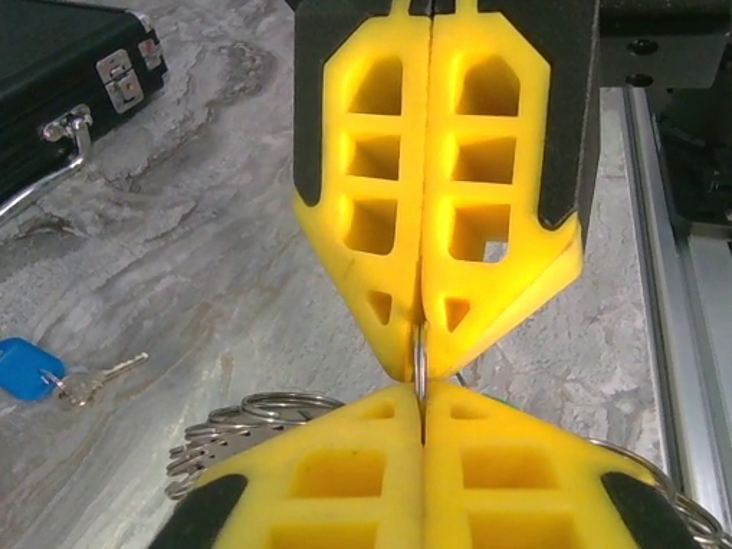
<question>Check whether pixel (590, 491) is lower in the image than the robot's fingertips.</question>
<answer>Yes.</answer>
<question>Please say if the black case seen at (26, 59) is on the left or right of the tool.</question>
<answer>Left.</answer>
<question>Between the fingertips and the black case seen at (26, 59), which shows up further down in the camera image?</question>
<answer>The fingertips.</answer>
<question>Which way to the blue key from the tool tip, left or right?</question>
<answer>Left.</answer>
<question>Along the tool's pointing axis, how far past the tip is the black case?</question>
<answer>11.8 inches.</answer>
